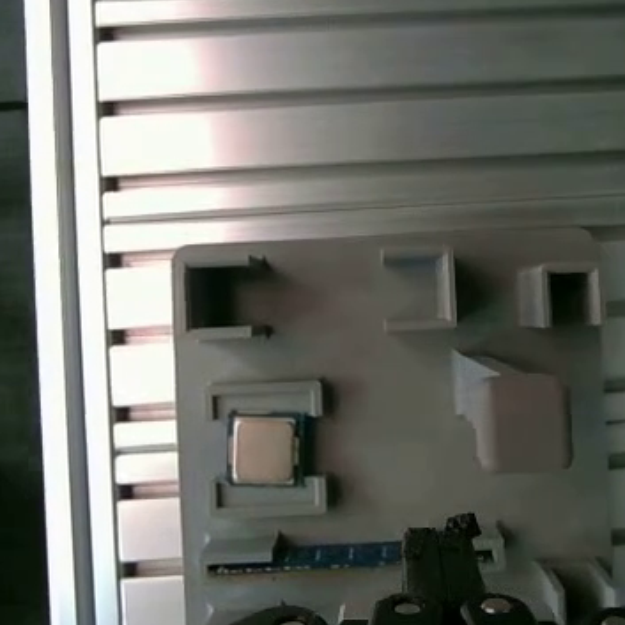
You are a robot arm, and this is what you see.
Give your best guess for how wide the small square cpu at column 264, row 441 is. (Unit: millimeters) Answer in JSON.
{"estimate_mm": 35}
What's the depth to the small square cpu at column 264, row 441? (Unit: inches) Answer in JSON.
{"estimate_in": 13.5}
